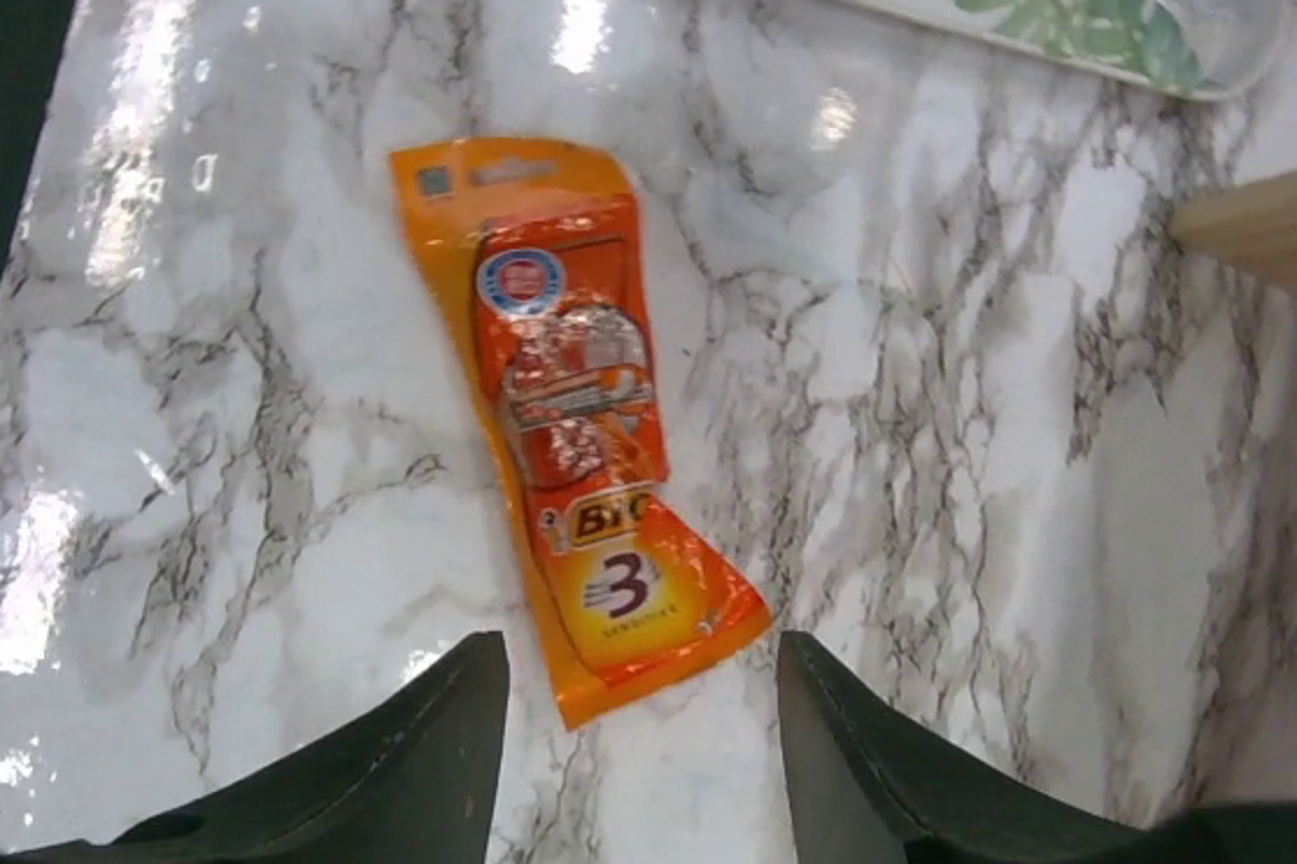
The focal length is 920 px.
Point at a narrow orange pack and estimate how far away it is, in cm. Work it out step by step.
Pixel: (522, 227)
Edge pixels: (495, 137), (671, 680)
Apparent size = √((671 − 495)² + (680 − 137)²) = 571 px
Actual size ≈ 18.0 cm
Depth = focal length × actual size ÷ apparent size = 920 × 18.0 ÷ 571 = 29.0 cm
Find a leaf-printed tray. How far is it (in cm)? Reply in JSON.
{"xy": [1191, 33], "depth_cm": 38.0}
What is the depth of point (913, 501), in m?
0.360
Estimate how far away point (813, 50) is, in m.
0.328
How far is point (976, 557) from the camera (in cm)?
37.3
